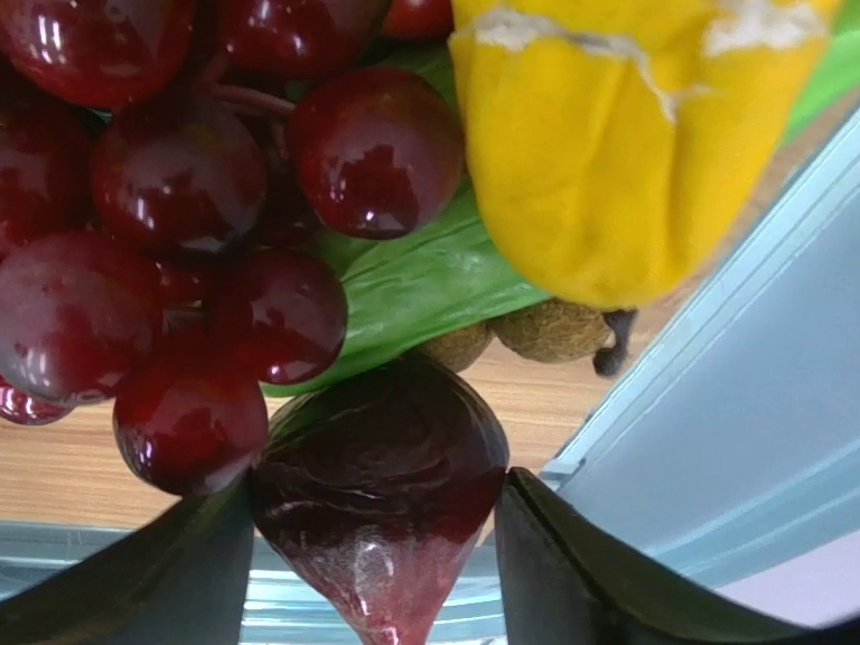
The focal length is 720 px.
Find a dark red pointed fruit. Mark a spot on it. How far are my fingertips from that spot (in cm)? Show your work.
Where the fingertips would meet: pixel (367, 475), depth: about 14.9 cm
Dark red pointed fruit: pixel (376, 476), depth: about 12.8 cm
Ahead = object depth - fingertip depth = 12.8 - 14.9 = -2.1 cm
Right of the fingertips: about 0.2 cm
Down from the fingertips: about -0.2 cm
Distance = sqrt(ahead^2 + right^2 + down^2) = sqrt((-2.1)^2 + 0.2^2 + (-0.2)^2) = 2.1 cm
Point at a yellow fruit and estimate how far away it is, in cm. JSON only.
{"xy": [631, 90], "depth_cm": 7.1}
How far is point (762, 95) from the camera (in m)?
0.070
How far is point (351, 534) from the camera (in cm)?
12.9
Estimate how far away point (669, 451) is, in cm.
24.8
